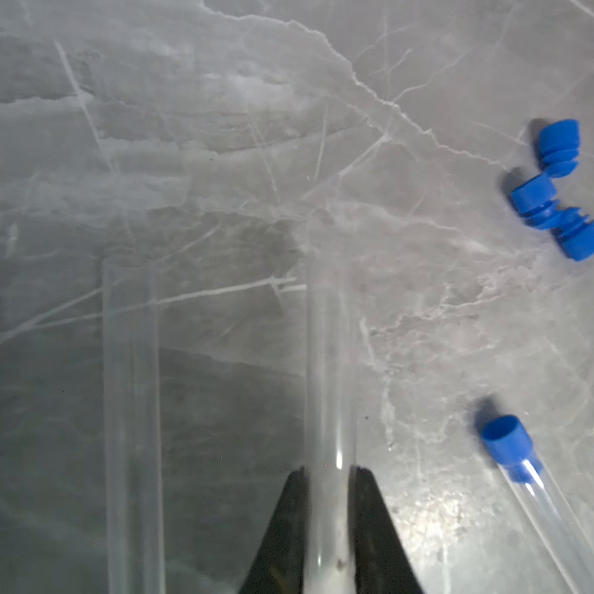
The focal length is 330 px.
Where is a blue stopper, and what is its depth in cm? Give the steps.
Location: (508, 442)
Opposite edges: (495, 461), (531, 439)
Size in the image = √((531 − 495)² + (461 − 439)²) = 42 px
Real size ≈ 1.5 cm
Depth = focal length × real size / size in the image = 330 × 1.5 / 42 = 11.8 cm
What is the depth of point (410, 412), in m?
0.128
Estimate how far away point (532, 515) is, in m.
0.132
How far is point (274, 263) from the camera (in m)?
0.127
